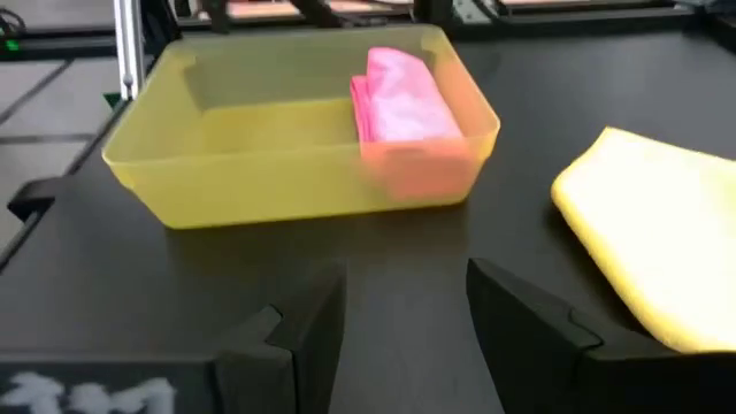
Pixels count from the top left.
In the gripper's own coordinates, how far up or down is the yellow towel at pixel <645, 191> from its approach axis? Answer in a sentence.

The gripper's vertical error to the yellow towel at pixel <645, 191>, expressed in its own frame, is 28 mm down.

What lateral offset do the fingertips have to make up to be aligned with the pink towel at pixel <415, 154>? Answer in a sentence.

Taken left-right from the claw, the pink towel at pixel <415, 154> is located 19 mm to the right.

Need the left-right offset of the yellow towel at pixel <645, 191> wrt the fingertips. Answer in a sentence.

The arm's lateral step to align the jaws with the yellow towel at pixel <645, 191> is 191 mm to the right.

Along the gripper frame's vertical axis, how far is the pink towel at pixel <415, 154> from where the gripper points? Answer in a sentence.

Looking through the wrist camera, the vertical separation between the gripper's forward line and the pink towel at pixel <415, 154> is 3 mm up.

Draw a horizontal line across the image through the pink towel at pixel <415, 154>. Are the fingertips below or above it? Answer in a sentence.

In the image, the fingertips are below the pink towel at pixel <415, 154>.

